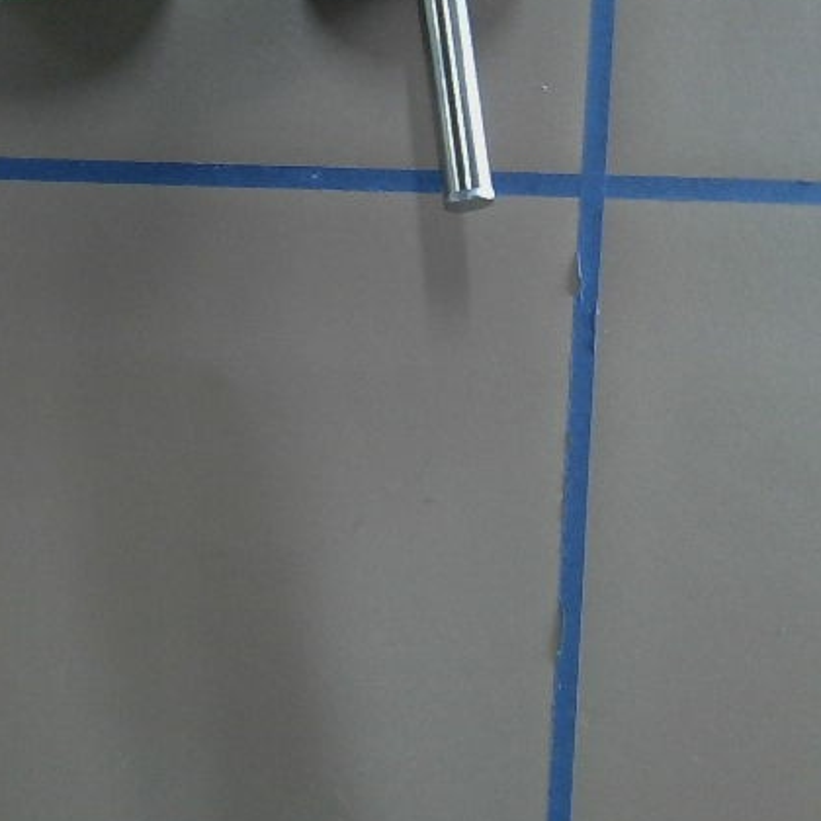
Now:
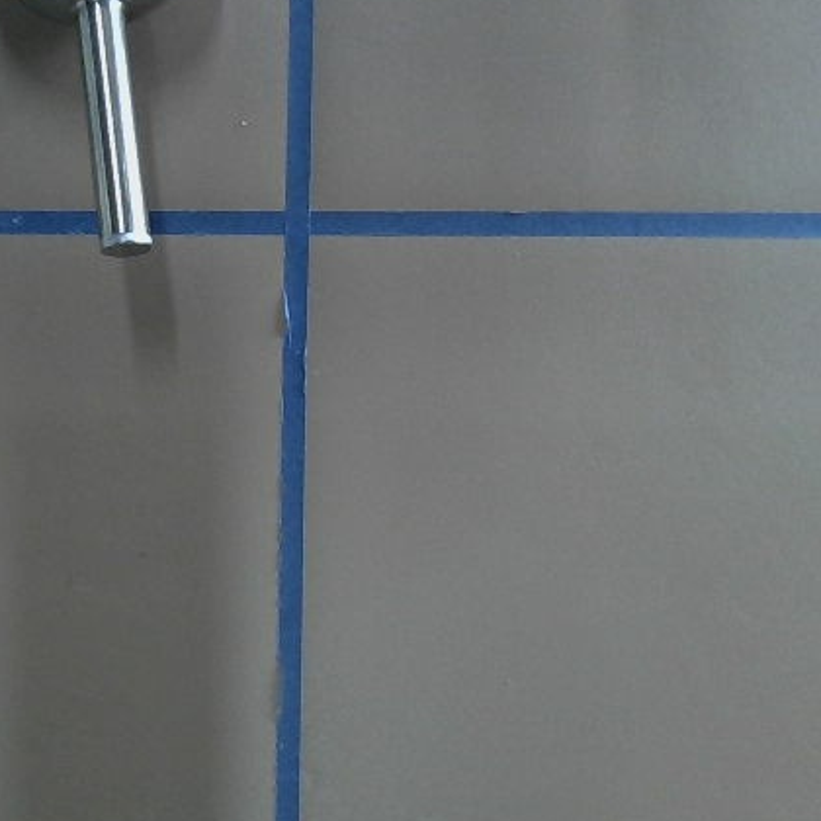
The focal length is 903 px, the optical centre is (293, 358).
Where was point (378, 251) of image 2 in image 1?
[671, 215]
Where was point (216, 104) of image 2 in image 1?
[516, 68]
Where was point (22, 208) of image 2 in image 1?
[322, 164]
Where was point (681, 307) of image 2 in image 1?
out of view
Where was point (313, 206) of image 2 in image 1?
[609, 170]
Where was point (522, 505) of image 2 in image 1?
[803, 464]
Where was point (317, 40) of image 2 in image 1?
[618, 8]
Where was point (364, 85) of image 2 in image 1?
[663, 53]
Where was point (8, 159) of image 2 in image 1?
[310, 116]
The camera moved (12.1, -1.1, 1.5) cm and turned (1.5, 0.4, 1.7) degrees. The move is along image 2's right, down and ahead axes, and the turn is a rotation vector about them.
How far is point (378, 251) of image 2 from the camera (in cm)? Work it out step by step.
In image 1: (671, 215)
Lens distortion: small
Corrected for the turn = (671, 215) rotated by (-1.5, -0.4, -1.7) degrees = (658, 229)
Shift in x = 658 − 378 = 280 px
Pixels from centre = 658 − 293 = 365 px
Depth = (focal length × move right − pixels from centre × move ahead) ÷ shift = (903 × 12.1 − 365 × 1.5) ÷ 280 = (10926.3 − 547.5) ÷ 280 = 10378.8 ÷ 280 = 37.1 cm
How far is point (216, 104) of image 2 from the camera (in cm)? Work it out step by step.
In image 1: (516, 68)
Lens distortion: small
Corrected for the turn = (516, 68) rotated by (-1.5, -0.4, -1.7) degrees = (499, 88)
Shift in x = 499 − 216 = 283 px
Pixels from centre = 499 − 293 = 206 px
Depth = (focal length × move right − pixels from centre × move ahead) ÷ shift = (903 × 12.1 − 206 × 1.5) ÷ 283 = (10926.3 − 309) ÷ 283 = 10617.3 ÷ 283 = 37.5 cm
